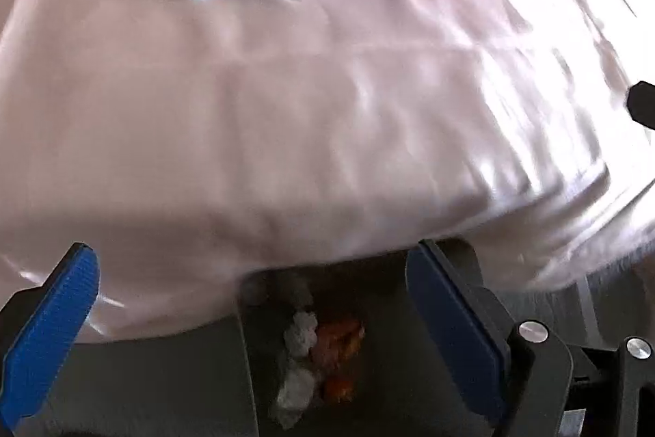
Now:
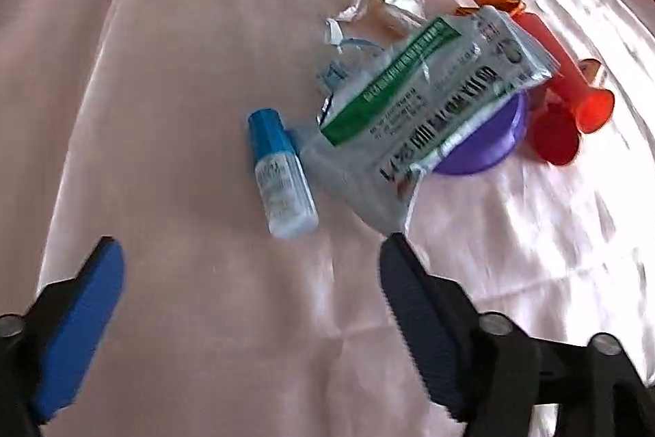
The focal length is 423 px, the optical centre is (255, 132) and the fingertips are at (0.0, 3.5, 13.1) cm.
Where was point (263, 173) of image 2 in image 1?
out of view
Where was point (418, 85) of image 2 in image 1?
out of view
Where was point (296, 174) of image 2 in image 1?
out of view
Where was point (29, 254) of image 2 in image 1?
out of view
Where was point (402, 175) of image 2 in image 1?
out of view
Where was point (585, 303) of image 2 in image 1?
[500, 74]
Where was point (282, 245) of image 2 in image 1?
[196, 3]
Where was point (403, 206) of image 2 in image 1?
out of view
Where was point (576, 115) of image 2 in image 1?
out of view
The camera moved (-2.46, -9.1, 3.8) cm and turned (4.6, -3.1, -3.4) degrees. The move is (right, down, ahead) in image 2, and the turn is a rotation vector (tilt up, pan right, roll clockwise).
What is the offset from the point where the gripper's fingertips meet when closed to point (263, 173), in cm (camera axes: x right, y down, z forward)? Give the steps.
Match in image 1: out of view, so can't triangulate
Estimated depth ≈ 16.6 cm
Right of the camera = (x - centre x) · depth / focal length = (263 - 255) · 16.6 / 423 = 0.3 cm
Down from the camera = (y - centre y) · depth / focal length = (173 - 132) · 16.6 / 423 = 1.6 cm
Offset = (right, down, depth) - fingertips = (0.3, 1.6, 16.6) - (0.0, 3.5, 13.1) = (0.3, -1.9, 3.5) cm
If I closed now, would that point be between the fingertips? no
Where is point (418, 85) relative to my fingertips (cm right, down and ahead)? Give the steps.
Match in image 1: out of view, so can't triangulate
Estimated depth ≈ 16.9 cm
Right of the camera ≈ 6.9 cm
Down from the camera ≈ -2.0 cm
Offset = (right, down, depth) - fingertips = (6.9, -2.0, 16.9) - (0.0, 3.5, 13.1) = (6.9, -5.5, 3.8) cm
If I closed now, would that point be between the fingertips? no
